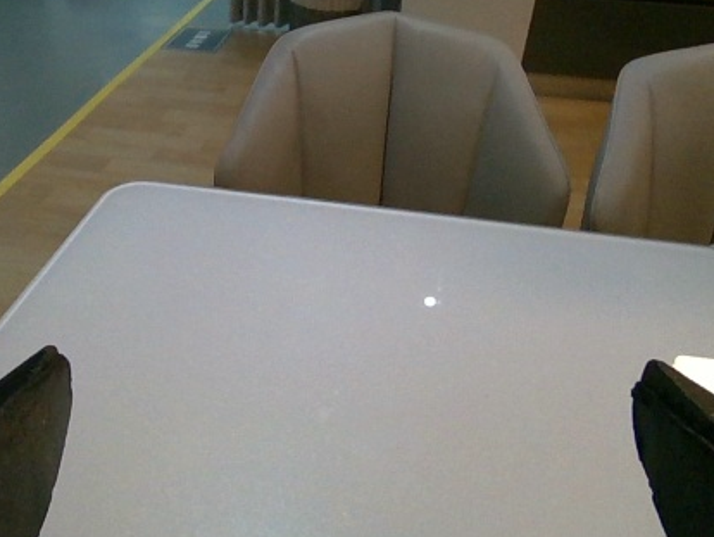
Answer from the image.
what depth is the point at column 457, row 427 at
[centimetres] 56.1cm
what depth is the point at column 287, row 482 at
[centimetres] 49.7cm
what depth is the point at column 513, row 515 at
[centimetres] 49.8cm
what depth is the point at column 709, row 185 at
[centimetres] 88.5cm
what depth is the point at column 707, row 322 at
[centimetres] 72.0cm
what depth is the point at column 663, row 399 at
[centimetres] 9.7cm
